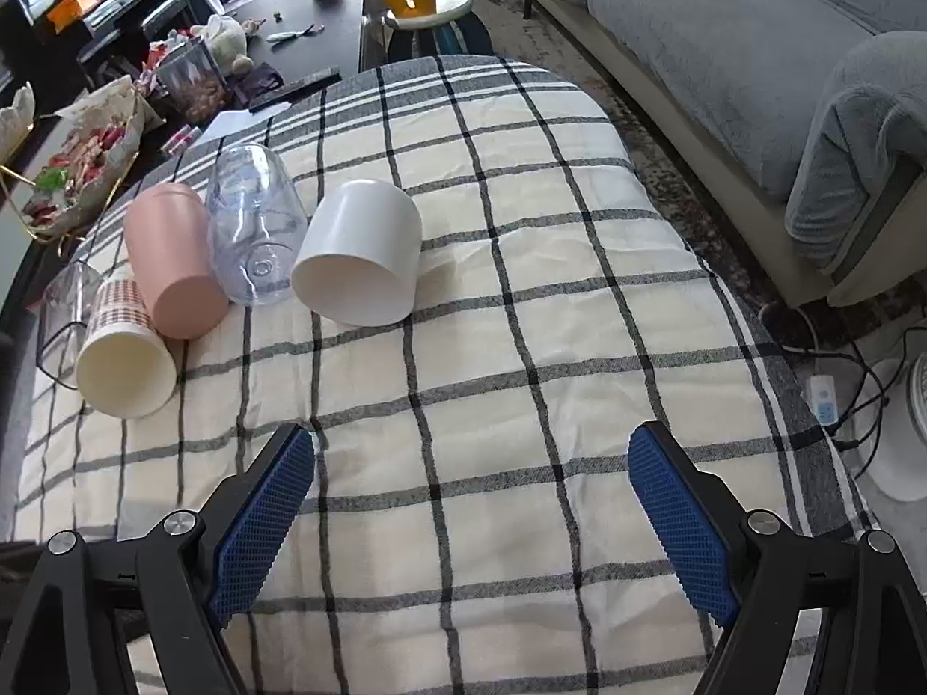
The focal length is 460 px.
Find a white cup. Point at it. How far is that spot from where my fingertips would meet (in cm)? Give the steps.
Where the fingertips would meet: pixel (474, 432), depth ≈ 12.9 cm
White cup: pixel (360, 259), depth ≈ 21.4 cm
Ahead = object depth − fingertip depth = 21.4 − 12.9 = 8.5 cm
Right of the fingertips ≈ -5.4 cm
Down from the fingertips ≈ -5.9 cm
Straight-line distance = √(ahead² + right² + down²) = √(8.5² + (-5.4)² + (-5.9)²) = 11.7 cm
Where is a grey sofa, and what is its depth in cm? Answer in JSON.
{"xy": [764, 16], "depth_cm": 57.8}
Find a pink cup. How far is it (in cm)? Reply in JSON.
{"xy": [176, 259], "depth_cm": 25.3}
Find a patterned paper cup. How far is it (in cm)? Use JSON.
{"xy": [124, 352], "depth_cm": 22.8}
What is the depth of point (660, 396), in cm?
21.2
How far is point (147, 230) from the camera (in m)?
0.266
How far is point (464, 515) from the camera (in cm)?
19.8
